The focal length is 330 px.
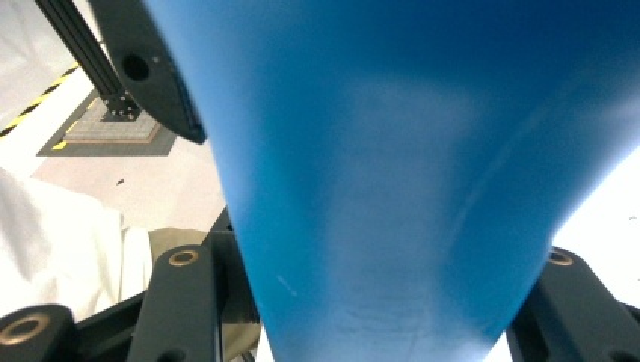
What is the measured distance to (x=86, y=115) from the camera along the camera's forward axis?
1687 mm

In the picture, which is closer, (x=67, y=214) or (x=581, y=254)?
(x=581, y=254)

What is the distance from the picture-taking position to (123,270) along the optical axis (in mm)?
363

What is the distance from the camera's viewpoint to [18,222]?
0.308 m

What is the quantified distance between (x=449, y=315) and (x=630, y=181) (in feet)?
1.218

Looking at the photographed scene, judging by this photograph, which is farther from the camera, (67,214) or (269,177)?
(67,214)

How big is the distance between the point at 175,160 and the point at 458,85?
4.967ft

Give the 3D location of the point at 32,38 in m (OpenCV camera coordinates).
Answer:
(-2.076, -1.029, 2.360)

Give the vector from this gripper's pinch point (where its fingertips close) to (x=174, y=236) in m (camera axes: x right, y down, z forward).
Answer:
(-0.196, 0.065, 0.310)

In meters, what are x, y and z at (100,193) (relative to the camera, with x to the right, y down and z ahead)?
(-0.879, 0.053, 1.307)

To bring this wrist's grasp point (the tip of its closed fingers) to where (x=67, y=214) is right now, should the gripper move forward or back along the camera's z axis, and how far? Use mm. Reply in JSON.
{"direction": "forward", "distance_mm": 244}

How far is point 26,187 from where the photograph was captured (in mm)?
350

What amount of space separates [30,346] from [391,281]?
0.061 m

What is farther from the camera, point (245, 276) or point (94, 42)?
point (94, 42)

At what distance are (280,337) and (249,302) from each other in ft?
0.039

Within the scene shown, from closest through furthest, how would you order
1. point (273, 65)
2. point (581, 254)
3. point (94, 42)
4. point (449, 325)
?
point (273, 65) → point (449, 325) → point (581, 254) → point (94, 42)

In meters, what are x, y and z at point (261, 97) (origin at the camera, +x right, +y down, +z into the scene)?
(-0.007, -0.010, 0.038)

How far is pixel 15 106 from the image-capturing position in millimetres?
1779

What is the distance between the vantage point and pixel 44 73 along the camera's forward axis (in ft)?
6.606

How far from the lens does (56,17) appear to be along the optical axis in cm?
129.0

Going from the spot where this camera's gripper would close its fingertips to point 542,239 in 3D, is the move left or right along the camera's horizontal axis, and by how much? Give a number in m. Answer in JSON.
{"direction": "right", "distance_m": 0.027}

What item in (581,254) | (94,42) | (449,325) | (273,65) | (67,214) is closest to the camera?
(273,65)

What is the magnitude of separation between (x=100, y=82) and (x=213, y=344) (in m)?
1.835

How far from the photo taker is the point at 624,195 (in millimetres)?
302

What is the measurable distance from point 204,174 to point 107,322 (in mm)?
1341

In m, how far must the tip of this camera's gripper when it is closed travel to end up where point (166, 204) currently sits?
1.274

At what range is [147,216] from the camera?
3.951 feet
